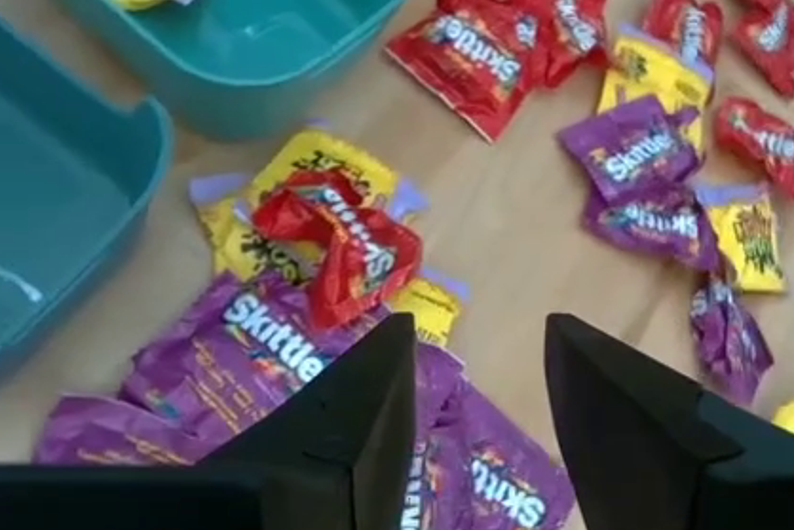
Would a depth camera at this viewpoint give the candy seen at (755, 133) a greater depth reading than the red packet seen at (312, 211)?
Yes.
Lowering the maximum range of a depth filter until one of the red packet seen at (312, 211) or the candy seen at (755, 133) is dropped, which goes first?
The candy.
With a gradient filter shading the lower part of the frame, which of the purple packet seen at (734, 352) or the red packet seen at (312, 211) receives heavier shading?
The purple packet.
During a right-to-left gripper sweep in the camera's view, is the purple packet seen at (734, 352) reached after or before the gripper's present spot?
Before.
